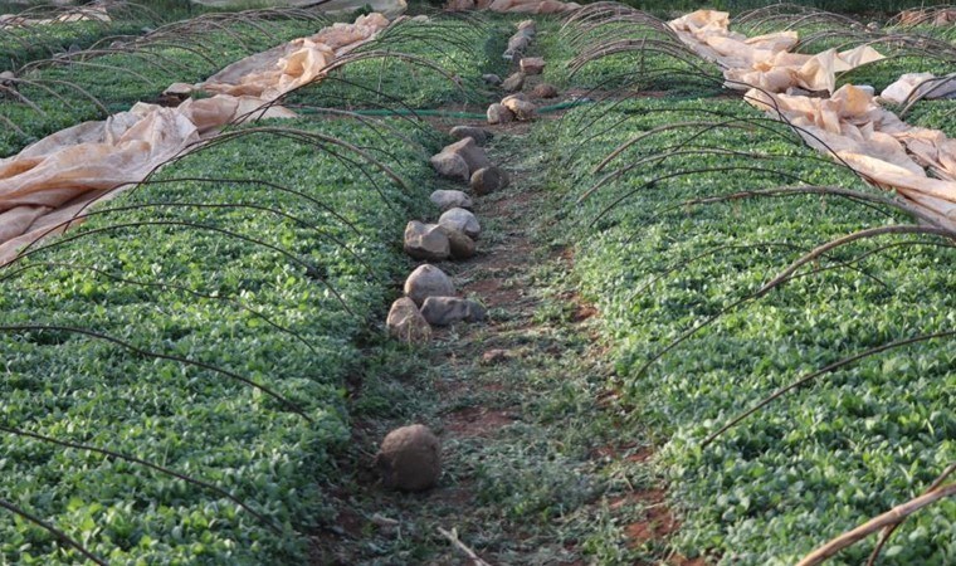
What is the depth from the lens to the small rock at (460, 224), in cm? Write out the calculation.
Edges: (441, 214), (481, 230)
True span across the view ≈ 36.4 cm
Span in the image = sqrt((481 - 441)^2 + (230 - 214)^2) = 43 px
Focal length ≈ 1100 px
Depth = focal length * true span / span in the image = 1100 * 36.4 / 43 = 931.2 cm
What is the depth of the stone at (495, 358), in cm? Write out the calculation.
Edges: (481, 360), (511, 353)
True span across the view ≈ 18.9 cm
Span in the image = sqrt((511 - 481)^2 + (360 - 353)^2) = 31 px
Depth = focal length * true span / span in the image = 1100 * 18.9 / 31 = 670.6 cm
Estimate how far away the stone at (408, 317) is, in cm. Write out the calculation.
Edges: (408, 297), (408, 343)
True span across the view ≈ 29.2 cm
Span in the image = 343 - 297 = 46 px
Depth = focal length * true span / span in the image = 1100 * 29.2 / 46 = 698.3 cm
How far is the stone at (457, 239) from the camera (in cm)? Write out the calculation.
Edges: (446, 224), (459, 259)
True span across the view ≈ 29.9 cm
Span in the image = sqrt((459 - 446)^2 + (259 - 224)^2) = 37 px
Depth = focal length * true span / span in the image = 1100 * 29.9 / 37 = 888.9 cm
